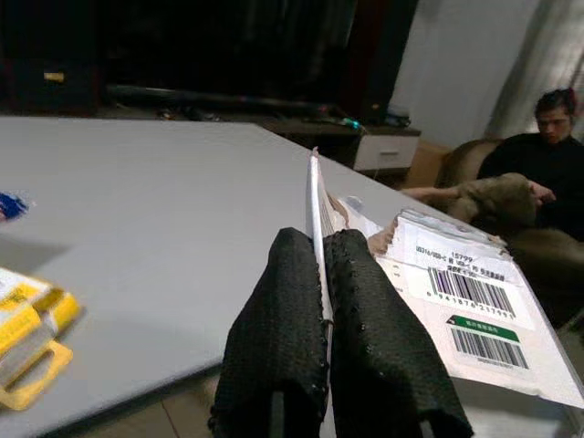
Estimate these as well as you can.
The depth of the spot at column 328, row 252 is 8.8 centimetres.
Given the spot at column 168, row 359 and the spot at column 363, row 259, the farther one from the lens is the spot at column 168, row 359.
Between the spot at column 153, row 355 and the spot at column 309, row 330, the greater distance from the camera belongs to the spot at column 153, row 355.
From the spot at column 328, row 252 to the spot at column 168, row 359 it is 19.2 centimetres.
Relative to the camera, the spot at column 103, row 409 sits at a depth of 20.3 centimetres.
